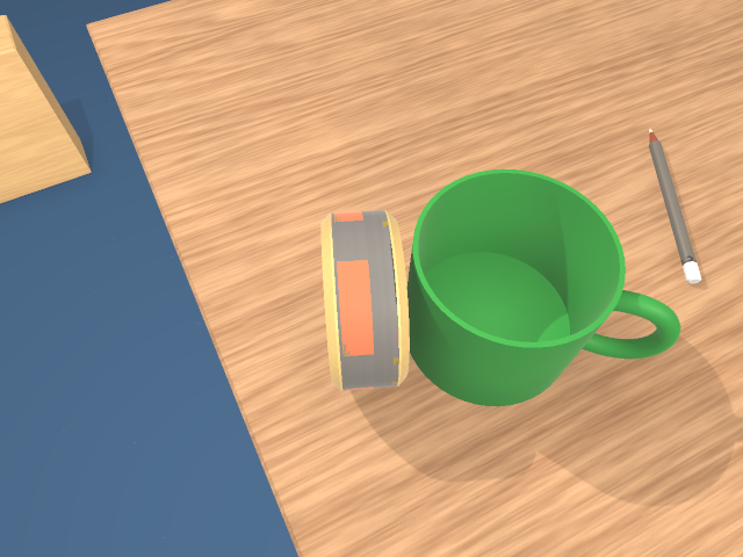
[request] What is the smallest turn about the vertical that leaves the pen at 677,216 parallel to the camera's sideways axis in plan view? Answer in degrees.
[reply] 88
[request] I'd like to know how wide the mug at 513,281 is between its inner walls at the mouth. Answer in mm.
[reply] 88
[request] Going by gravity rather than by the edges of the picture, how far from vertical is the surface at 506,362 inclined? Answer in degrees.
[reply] 0
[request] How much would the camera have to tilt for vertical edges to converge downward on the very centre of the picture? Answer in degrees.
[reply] 30
